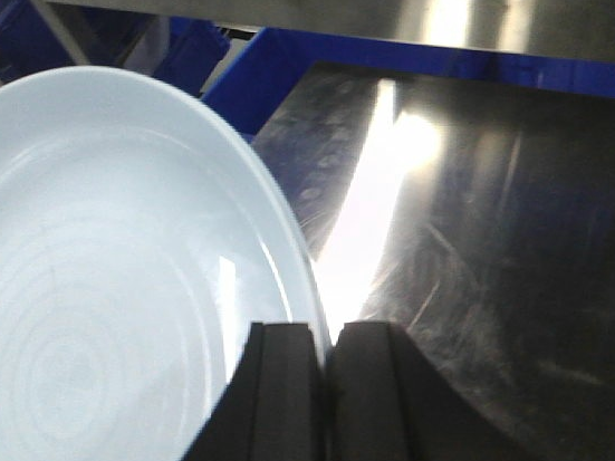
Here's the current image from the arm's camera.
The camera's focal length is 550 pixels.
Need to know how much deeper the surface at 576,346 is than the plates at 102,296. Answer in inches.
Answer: 4.7
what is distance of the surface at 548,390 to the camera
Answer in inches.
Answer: 14.0
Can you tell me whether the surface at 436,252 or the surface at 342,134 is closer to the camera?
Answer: surface at 436,252
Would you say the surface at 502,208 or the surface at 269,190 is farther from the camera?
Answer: surface at 502,208
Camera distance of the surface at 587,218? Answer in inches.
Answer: 16.5
